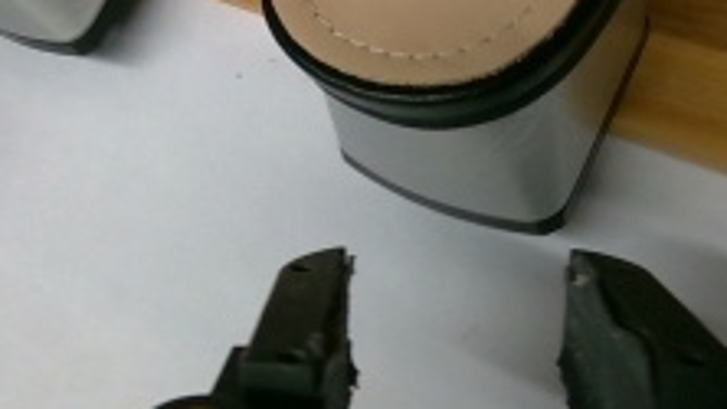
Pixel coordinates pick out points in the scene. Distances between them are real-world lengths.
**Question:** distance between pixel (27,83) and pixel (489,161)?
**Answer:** About 14.7 cm.

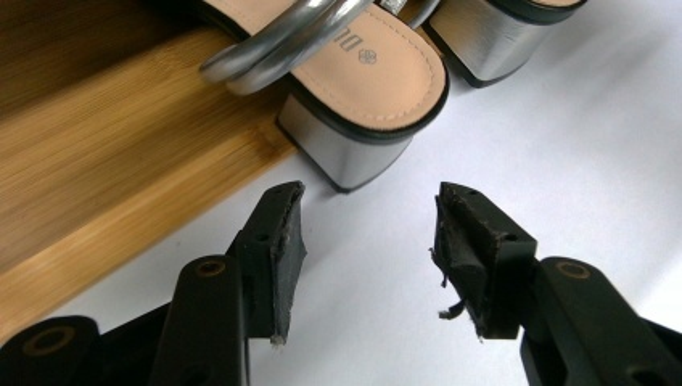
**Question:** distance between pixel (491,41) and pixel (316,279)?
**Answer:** About 14.2 cm.

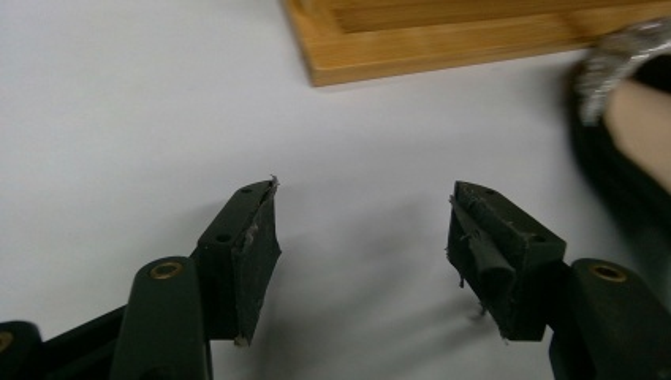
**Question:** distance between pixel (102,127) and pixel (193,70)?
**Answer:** About 4.5 cm.

